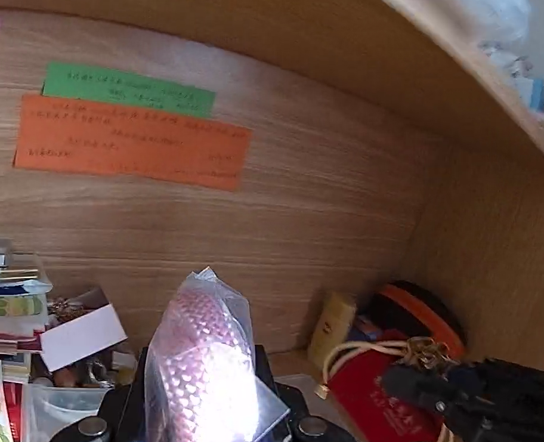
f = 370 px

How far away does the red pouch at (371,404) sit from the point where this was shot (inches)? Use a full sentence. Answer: The distance between the lens and the red pouch at (371,404) is 7.6 inches.
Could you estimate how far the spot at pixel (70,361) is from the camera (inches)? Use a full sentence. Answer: The estimated depth of the spot at pixel (70,361) from the camera is 9.5 inches.
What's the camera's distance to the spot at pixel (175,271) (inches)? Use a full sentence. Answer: The picture puts the spot at pixel (175,271) at a depth of 14.1 inches.
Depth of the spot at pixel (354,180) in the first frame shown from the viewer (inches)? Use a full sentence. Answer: The spot at pixel (354,180) in the first frame shown is at a depth of 17.6 inches.
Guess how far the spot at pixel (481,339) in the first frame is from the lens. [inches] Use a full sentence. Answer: The depth of the spot at pixel (481,339) in the first frame is 16.8 inches.
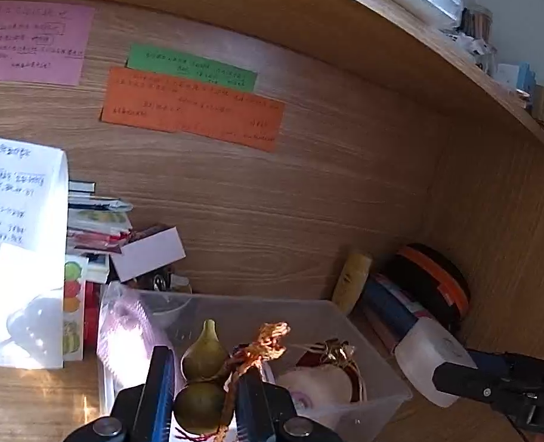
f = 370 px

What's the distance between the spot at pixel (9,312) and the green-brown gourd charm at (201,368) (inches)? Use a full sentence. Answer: Between the spot at pixel (9,312) and the green-brown gourd charm at (201,368), the distance is 9.5 inches.
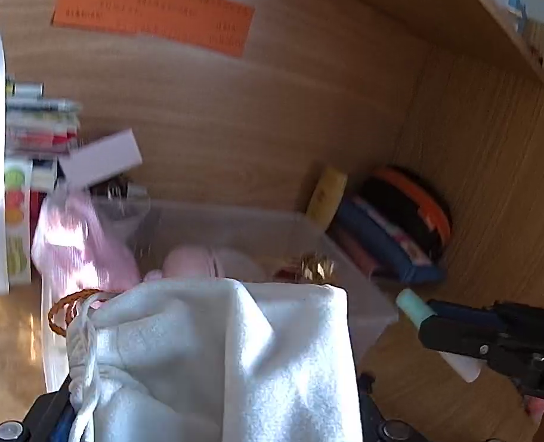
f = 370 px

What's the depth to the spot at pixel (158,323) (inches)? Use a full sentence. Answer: Looking through the camera, the spot at pixel (158,323) is about 3.6 inches away.
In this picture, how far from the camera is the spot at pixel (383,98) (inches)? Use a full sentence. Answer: The distance between the lens and the spot at pixel (383,98) is 21.2 inches.
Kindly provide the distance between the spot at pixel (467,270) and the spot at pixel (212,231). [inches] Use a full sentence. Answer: The spot at pixel (212,231) lies at a distance from the spot at pixel (467,270) of about 15.0 inches.
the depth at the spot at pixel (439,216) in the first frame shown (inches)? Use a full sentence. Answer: Looking through the camera, the spot at pixel (439,216) in the first frame shown is about 20.2 inches away.
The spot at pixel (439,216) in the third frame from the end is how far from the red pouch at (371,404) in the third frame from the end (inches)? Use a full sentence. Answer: The 3D distance between the red pouch at (371,404) in the third frame from the end and the spot at pixel (439,216) in the third frame from the end comes to 15.4 inches.
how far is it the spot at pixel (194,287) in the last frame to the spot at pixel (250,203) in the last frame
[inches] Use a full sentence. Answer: Going straight from the spot at pixel (194,287) in the last frame to the spot at pixel (250,203) in the last frame covers 16.4 inches.
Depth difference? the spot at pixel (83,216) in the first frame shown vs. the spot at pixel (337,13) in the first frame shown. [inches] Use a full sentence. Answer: From the viewpoint, the spot at pixel (83,216) in the first frame shown is farther than the spot at pixel (337,13) in the first frame shown by approximately 5.6 inches.
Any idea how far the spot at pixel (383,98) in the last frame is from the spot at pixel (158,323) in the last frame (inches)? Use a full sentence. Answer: The 3D distance between the spot at pixel (383,98) in the last frame and the spot at pixel (158,323) in the last frame comes to 21.3 inches.
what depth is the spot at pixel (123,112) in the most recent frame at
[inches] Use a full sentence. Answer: The range from the camera to the spot at pixel (123,112) in the most recent frame is 14.0 inches.
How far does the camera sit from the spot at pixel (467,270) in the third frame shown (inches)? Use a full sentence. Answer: The spot at pixel (467,270) in the third frame shown sits 19.2 inches from the camera.
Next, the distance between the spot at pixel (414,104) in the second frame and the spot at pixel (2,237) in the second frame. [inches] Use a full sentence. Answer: Measured point to point, the spot at pixel (414,104) in the second frame and the spot at pixel (2,237) in the second frame are 22.2 inches apart.
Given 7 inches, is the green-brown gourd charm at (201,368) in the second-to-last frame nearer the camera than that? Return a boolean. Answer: True
